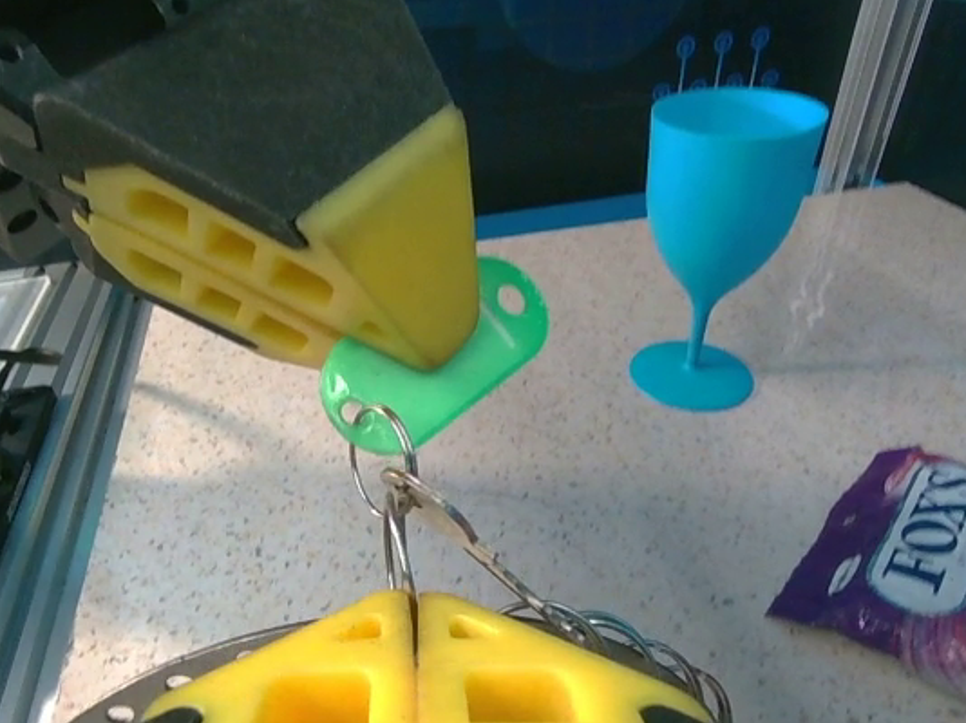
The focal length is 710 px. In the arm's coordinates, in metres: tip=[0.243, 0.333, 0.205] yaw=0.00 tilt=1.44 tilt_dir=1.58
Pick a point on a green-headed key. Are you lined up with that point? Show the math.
Green-headed key: pixel (447, 391)
Where the gripper would land, going straight down: below the image
Gap right in the image ≈ 0.005 m
Gap up in the image ≈ 0.041 m
Image right, in the arm's axes = (cos(yaw), sin(yaw)) = (cos(0.00), sin(0.00)) = (1.000, 0.000)
Image up, in the arm's axes = (-sin(yaw), cos(yaw)) = (0.000, 1.000)
Move = gap right × image right + gap up × image up = 0.005 × (1.000, 0.000) + 0.041 × (0.000, 1.000) = (0.005, 0.041) m
Target = tip + move = (0.243, 0.333) + (0.005, 0.041) = (0.248, 0.374) m
Distance to move = √(0.005² + 0.041²) = 0.041 m
Lined up (within 0.02 m)? 0.041 ≥ 0.02, so no
